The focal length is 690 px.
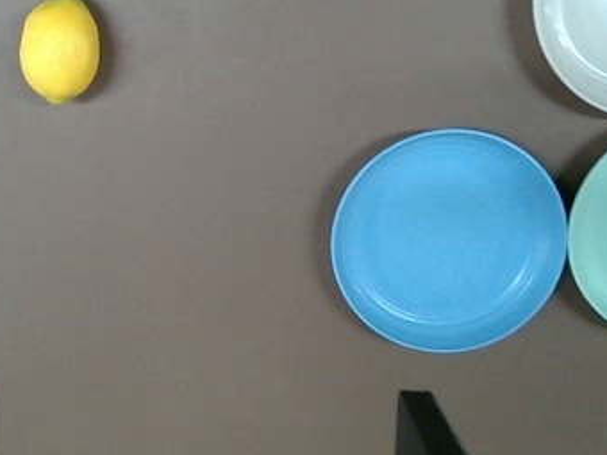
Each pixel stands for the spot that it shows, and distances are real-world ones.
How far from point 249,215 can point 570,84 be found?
0.940 ft

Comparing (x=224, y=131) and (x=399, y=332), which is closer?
(x=224, y=131)

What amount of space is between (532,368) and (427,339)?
106mm

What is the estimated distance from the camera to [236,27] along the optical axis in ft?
1.866

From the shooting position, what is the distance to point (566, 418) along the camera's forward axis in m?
0.678

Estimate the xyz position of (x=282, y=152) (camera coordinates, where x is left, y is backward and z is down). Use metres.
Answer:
(0.019, -0.601, -0.066)

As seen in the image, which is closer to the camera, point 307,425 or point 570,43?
point 570,43

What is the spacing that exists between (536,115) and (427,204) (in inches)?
4.64

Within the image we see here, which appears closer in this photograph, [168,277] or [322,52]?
[322,52]

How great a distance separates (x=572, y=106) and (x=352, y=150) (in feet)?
0.613

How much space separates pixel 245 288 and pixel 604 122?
1.115 feet

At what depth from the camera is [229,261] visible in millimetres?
627

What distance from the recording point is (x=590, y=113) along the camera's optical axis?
0.599 meters

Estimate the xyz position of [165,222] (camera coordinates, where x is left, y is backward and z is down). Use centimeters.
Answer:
(12.5, -61.5, -0.5)

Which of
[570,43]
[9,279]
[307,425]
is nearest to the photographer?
[570,43]

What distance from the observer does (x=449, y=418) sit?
675 mm

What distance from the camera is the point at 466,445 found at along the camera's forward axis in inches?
26.90

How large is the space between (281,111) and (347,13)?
9.9cm

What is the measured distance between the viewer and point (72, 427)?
0.671 meters

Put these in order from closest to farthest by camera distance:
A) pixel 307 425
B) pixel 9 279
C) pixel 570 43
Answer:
pixel 570 43 < pixel 9 279 < pixel 307 425

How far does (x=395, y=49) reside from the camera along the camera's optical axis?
22.78 inches

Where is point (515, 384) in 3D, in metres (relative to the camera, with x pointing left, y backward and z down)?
(-0.191, -0.667, 0.142)

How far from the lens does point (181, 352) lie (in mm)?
651
